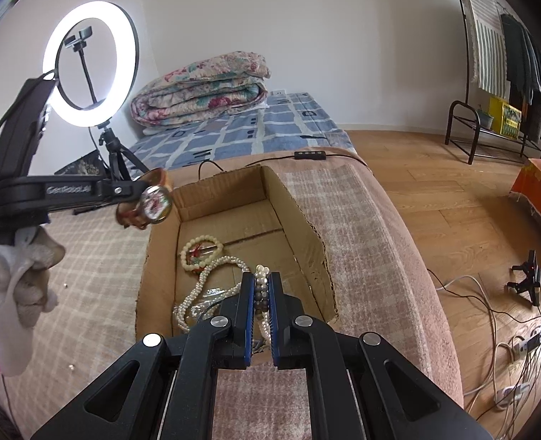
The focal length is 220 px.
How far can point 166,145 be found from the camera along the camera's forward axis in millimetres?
771

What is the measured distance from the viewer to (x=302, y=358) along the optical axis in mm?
62

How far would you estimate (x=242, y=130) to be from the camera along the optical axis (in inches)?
29.33

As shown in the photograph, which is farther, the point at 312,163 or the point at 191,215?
the point at 312,163

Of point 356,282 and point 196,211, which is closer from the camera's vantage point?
point 356,282

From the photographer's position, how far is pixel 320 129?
0.661 metres

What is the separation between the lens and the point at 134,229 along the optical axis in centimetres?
35.6

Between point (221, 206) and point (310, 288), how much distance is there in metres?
0.199

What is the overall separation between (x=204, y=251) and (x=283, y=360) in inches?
9.52

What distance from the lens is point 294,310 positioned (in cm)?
8.5

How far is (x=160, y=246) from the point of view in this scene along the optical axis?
0.814ft

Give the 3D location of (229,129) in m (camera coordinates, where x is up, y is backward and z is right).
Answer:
(0.352, -0.788, -0.156)

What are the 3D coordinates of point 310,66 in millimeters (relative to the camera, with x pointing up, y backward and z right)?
(1019, -1185, 280)

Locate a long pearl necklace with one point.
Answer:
(208,281)

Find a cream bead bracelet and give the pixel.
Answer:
(201,251)

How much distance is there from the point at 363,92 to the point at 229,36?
3.239 ft

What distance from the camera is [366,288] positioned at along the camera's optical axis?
208 mm

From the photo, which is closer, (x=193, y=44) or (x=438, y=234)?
(x=438, y=234)

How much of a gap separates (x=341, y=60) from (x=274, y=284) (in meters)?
1.582
